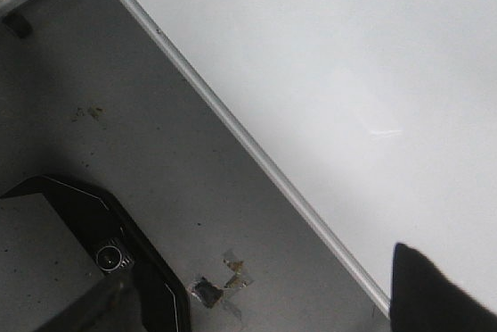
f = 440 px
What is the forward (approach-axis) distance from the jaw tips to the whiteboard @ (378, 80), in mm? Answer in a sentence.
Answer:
The forward distance from the fingertips along the gripper's axis to the whiteboard @ (378, 80) is 230 mm.
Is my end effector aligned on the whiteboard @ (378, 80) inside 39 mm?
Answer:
no
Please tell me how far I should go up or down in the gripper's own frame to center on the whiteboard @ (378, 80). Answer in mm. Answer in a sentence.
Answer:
The up/down offset of the whiteboard @ (378, 80) from the tool axis, in the gripper's frame, is 24 mm up.
